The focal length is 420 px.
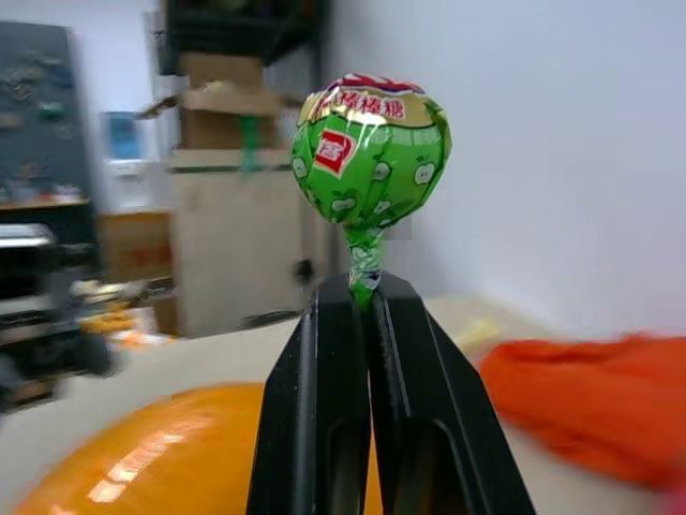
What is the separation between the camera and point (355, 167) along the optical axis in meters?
0.083

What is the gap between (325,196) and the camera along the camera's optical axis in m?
0.086

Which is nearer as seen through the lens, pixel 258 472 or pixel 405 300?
pixel 258 472

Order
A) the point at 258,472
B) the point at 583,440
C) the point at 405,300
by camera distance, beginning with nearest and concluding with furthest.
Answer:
1. the point at 258,472
2. the point at 405,300
3. the point at 583,440

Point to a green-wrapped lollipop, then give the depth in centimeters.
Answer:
[369, 161], 8.2 centimeters

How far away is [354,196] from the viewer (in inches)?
3.32

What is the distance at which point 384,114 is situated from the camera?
3.30 inches

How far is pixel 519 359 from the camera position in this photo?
478 mm

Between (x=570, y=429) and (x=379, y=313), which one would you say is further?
(x=570, y=429)

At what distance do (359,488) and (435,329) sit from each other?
0.093 feet

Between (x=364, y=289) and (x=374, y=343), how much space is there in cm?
1.6

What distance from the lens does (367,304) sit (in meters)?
0.086

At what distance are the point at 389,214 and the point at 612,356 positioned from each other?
0.525 metres

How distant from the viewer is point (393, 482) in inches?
2.55

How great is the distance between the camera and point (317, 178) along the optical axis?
0.086 meters

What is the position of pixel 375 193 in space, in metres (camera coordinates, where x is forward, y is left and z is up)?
(0.085, -0.008, 0.013)

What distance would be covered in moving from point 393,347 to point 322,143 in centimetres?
4.3

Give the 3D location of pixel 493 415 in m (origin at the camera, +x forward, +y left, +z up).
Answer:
(0.062, -0.023, -0.024)
